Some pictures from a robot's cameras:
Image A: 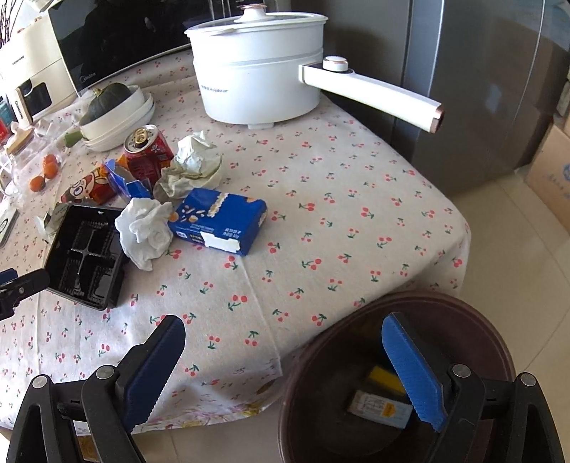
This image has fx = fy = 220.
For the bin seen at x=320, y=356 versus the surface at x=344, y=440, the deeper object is the surface at x=344, y=440.
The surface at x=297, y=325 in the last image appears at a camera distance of 0.20 m.
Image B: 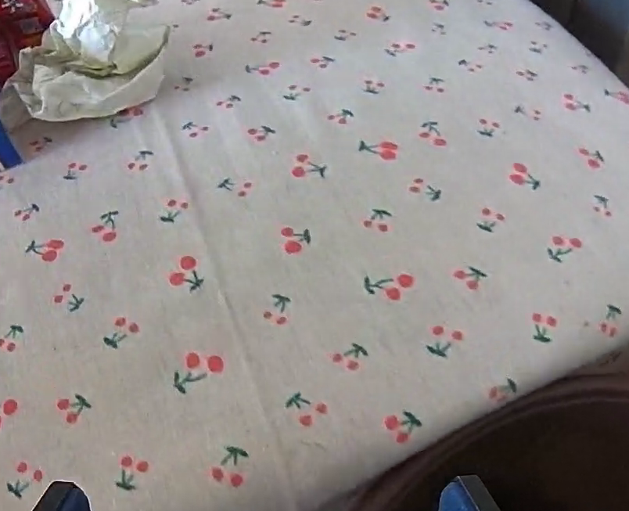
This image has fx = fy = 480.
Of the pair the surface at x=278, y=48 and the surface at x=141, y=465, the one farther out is the surface at x=278, y=48.
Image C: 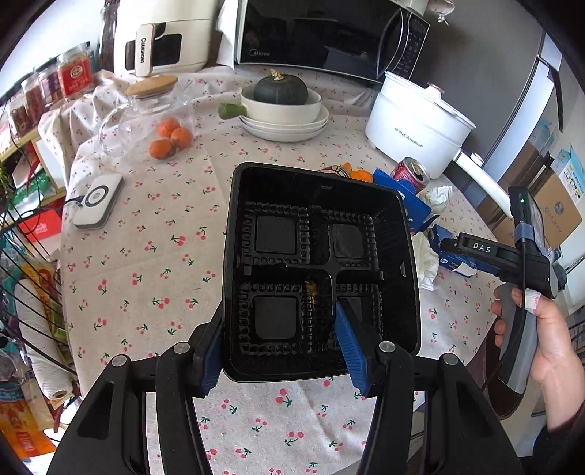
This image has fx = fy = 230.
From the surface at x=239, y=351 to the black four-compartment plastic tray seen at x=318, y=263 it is 0.07 m.
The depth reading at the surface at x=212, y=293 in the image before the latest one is 0.21 m.
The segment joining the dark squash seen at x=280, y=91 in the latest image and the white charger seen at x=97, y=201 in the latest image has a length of 0.33 m.
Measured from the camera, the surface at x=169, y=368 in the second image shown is 0.19 m away.
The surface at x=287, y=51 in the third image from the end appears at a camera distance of 0.29 m.
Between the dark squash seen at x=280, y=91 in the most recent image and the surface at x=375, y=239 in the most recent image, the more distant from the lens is the dark squash seen at x=280, y=91 in the most recent image.
